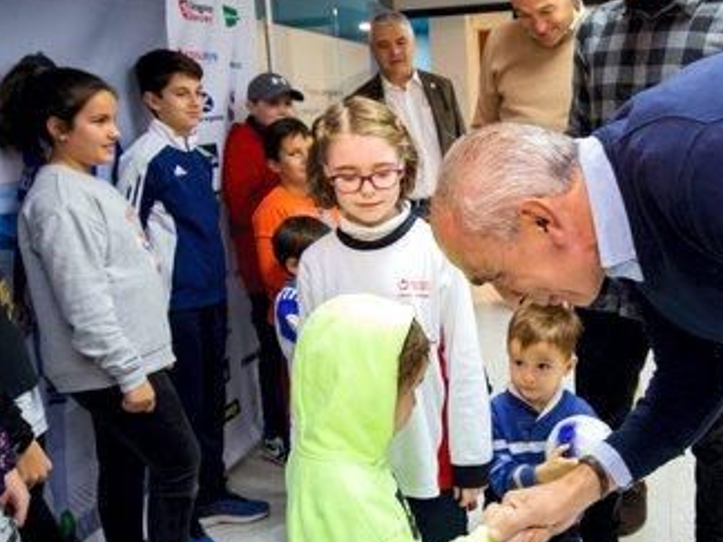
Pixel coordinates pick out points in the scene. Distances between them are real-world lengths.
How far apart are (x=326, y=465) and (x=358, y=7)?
16.4 ft

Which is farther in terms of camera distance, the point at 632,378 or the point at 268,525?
the point at 268,525

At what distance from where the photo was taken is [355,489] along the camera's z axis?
1.12 meters

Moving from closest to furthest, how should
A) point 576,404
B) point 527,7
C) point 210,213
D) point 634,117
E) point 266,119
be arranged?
point 634,117
point 576,404
point 527,7
point 210,213
point 266,119

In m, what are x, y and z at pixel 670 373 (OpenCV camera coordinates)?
(0.51, 0.17, 1.19)

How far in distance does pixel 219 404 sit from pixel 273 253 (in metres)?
0.56

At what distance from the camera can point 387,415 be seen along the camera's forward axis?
3.75 feet

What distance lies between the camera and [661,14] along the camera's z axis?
170 cm

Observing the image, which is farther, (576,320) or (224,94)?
(224,94)

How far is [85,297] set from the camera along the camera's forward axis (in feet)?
6.72

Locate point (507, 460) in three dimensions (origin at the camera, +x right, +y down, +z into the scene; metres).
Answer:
(0.35, 0.44, 1.75)

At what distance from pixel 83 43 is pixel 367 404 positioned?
185 cm

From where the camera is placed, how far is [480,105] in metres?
2.43

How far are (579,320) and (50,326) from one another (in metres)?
1.33

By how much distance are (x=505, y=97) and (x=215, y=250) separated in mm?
1100

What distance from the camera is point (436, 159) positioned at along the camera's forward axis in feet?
14.2

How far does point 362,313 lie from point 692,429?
0.60m

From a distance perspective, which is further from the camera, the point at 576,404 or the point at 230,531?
the point at 230,531

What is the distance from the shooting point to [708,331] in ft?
3.23

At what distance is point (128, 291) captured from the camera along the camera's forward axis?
219 cm

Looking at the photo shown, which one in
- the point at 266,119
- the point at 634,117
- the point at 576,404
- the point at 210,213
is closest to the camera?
the point at 634,117

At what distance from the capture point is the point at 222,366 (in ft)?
9.38

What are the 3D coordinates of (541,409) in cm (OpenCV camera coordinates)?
(43, 33, 176)
